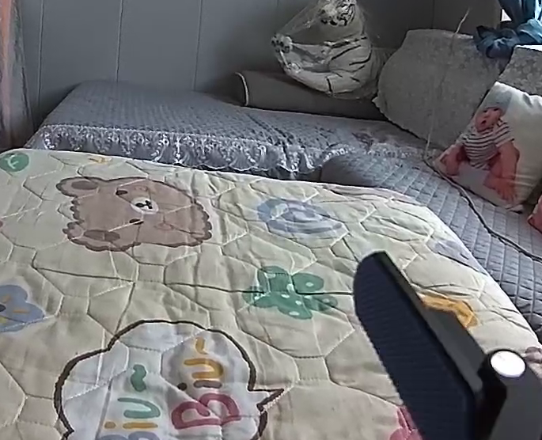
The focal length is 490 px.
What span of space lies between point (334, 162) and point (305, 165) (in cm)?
9.8

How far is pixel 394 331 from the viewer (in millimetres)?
106

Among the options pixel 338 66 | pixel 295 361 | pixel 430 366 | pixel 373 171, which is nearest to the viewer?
pixel 430 366

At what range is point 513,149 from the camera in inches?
52.19

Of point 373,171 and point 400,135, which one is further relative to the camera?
point 400,135

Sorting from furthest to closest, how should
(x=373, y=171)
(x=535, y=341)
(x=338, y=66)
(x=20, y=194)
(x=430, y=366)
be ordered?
(x=338, y=66) → (x=373, y=171) → (x=20, y=194) → (x=535, y=341) → (x=430, y=366)

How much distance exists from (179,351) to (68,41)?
85.75 inches

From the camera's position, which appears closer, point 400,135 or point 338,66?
point 400,135

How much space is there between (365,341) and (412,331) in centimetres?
34.7

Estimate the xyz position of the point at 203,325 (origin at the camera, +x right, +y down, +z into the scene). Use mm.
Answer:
(-56, 93, 420)

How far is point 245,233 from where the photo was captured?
611mm

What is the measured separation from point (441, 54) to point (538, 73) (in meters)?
0.628

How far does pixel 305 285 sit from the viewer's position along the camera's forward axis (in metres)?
0.513

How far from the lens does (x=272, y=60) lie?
2427 mm

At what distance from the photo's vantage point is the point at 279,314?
0.454 m

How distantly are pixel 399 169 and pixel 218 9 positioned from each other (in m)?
1.341

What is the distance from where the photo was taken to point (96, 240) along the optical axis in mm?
518

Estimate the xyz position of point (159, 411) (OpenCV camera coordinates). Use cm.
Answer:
(-7.0, 13.5, 31.4)

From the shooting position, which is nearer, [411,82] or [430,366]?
[430,366]

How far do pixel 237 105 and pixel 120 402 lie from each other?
1932 mm

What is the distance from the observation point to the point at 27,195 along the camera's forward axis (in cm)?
58.6

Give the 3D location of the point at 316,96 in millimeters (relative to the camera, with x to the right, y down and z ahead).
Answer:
(221, -567, 2230)

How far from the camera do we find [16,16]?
167.6 cm
